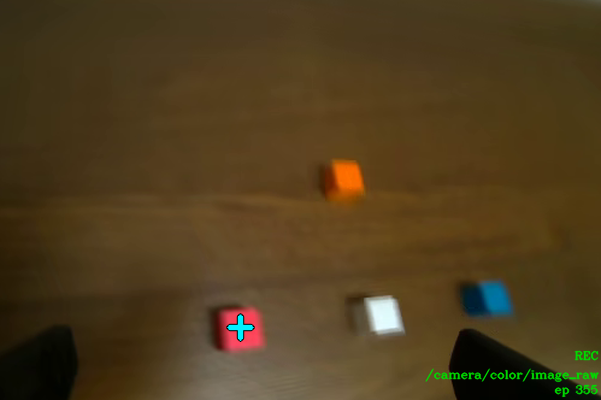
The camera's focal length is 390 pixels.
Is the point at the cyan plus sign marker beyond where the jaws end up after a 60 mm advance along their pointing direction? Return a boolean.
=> True
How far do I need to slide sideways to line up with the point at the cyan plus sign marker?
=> Roughly 18 mm left for the point at the cyan plus sign marker.
